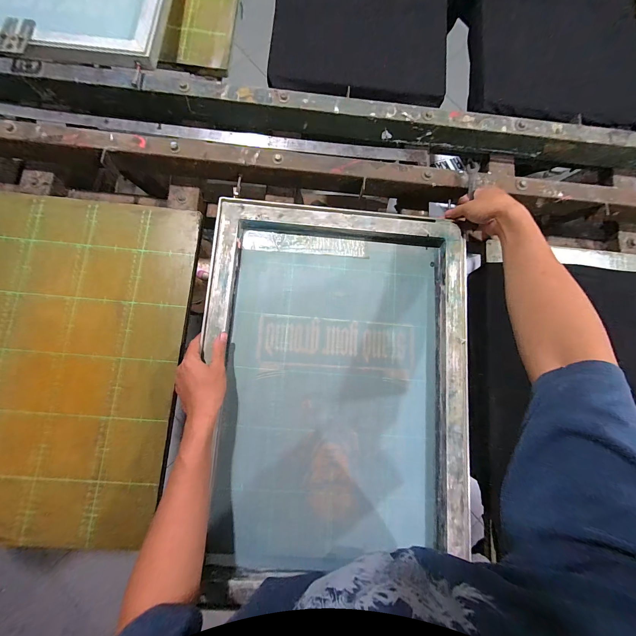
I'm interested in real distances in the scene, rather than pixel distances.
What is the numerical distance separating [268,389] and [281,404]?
0.035 meters

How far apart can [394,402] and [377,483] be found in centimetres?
14.5

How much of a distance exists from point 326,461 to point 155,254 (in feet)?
1.639

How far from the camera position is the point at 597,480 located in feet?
0.723

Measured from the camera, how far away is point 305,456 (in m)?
0.471

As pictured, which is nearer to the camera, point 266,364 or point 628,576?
point 628,576

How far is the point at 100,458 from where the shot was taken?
1.477 feet

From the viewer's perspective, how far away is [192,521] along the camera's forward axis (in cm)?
35.0

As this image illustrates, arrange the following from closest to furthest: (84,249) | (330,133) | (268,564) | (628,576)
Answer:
(628,576) → (268,564) → (84,249) → (330,133)

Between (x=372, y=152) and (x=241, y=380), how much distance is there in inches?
21.39

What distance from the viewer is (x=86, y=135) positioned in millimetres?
501

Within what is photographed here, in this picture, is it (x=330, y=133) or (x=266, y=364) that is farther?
(x=330, y=133)

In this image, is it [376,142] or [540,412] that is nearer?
[540,412]

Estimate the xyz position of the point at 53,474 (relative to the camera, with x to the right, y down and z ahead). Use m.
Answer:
(-0.434, 0.257, 0.439)

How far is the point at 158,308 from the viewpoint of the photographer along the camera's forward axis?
0.497 m

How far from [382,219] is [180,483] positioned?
0.536 m

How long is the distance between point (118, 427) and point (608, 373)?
26.69 inches

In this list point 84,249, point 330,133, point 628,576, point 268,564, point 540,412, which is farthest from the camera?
point 330,133

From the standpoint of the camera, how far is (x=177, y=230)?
20.38 inches

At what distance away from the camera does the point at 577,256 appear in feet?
1.956

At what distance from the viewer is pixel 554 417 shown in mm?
274

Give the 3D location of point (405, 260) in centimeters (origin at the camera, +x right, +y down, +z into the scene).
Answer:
(17.6, -11.5, 54.1)

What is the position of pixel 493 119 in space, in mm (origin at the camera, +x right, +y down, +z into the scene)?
(359, -406, 549)
